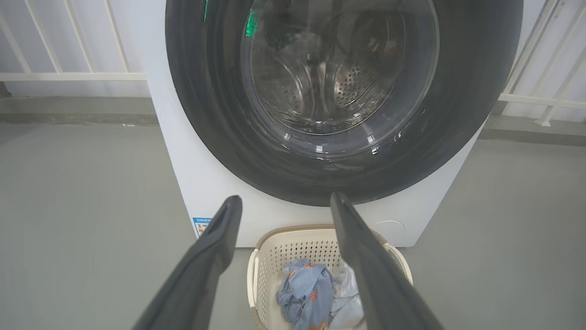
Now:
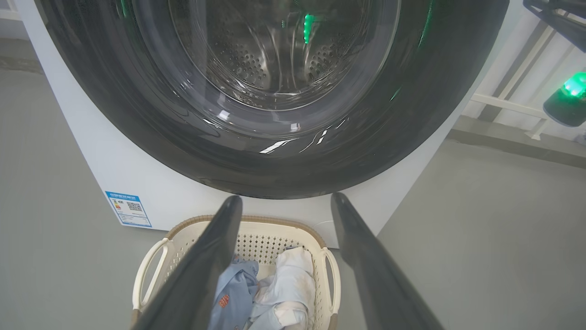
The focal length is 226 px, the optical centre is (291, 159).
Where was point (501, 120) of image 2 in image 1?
[508, 112]
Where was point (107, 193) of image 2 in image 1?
[194, 219]
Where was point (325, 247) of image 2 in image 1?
[386, 243]
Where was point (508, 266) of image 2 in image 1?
[543, 245]
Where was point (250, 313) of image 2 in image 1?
[331, 308]
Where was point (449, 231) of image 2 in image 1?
[483, 221]
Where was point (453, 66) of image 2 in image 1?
[479, 88]
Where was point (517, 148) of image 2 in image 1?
[530, 137]
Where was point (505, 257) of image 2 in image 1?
[538, 238]
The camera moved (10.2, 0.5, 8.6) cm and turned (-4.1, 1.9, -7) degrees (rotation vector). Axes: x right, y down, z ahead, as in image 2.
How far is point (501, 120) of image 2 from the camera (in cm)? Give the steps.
Same point in image 1: (508, 112)
Lens distortion: too large to triangulate
Depth ≈ 124.1 cm
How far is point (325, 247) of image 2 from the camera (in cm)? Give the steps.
Same point in image 1: (386, 243)
Lens distortion: small
With the camera's turn undone = (386, 243) rotated by (4.1, -1.9, 7) degrees = (366, 234)
Disparity in x = 366 - 325 = 41 px
Pixels from centre = 366 - 291 = 75 px
Depth = (focal length * move right - pixels from centre * move ahead) / disparity = (226 * 10.2 - 75 * 8.6) / 41 = (2305.2 - 645) / 41 = 1660.2 / 41 = 40.5 cm
